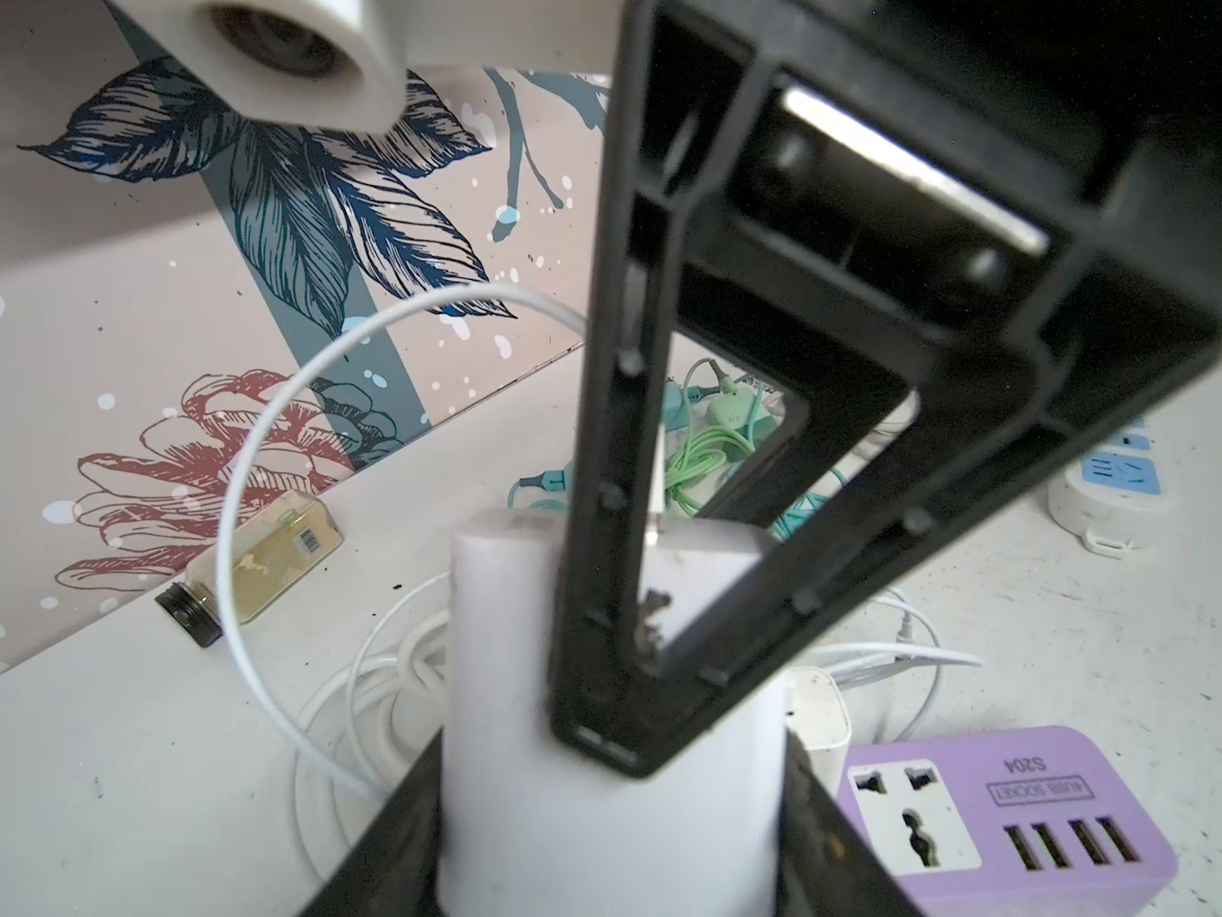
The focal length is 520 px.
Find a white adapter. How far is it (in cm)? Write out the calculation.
Position in the image: (1113, 501)
Endpoints: (1073, 532), (1169, 464)
Apparent size = √((1169 − 1073)² + (532 − 464)²) = 118 px
Physical size ≈ 6.5 cm
Depth = focal length × physical size / apparent size = 520 × 6.5 / 118 = 28.6 cm
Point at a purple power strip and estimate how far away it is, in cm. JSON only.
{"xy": [1052, 842], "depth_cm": 17.9}
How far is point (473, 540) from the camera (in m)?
0.07
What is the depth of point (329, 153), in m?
0.44
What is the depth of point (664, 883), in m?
0.07
